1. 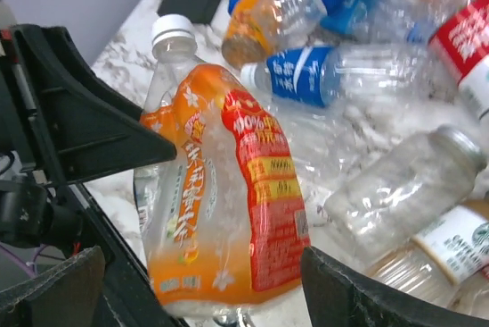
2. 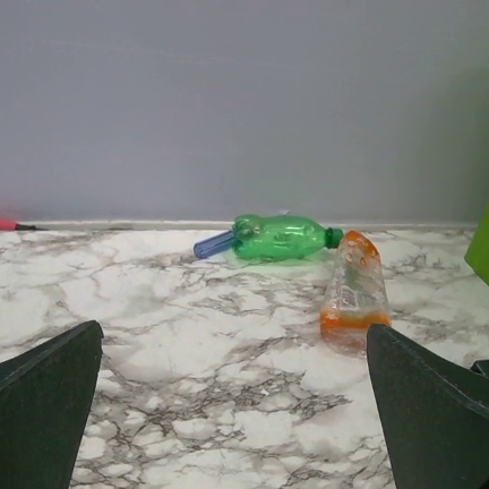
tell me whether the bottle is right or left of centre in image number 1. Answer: Right
